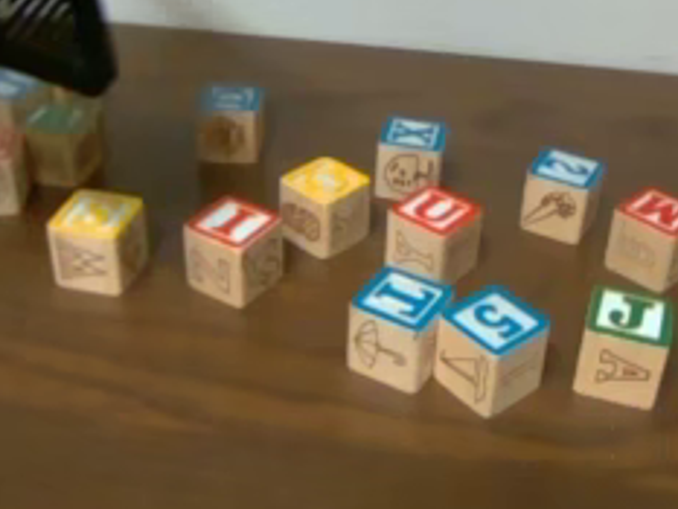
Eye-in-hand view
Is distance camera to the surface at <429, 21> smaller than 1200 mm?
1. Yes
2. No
1
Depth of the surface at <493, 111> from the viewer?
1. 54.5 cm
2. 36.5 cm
1
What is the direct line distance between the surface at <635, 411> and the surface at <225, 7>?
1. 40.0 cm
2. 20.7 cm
1
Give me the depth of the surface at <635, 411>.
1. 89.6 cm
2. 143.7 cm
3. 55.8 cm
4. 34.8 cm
4
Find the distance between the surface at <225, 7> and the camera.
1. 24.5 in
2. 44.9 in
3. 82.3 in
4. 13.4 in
1
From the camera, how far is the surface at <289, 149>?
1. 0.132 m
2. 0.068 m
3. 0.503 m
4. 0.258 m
3
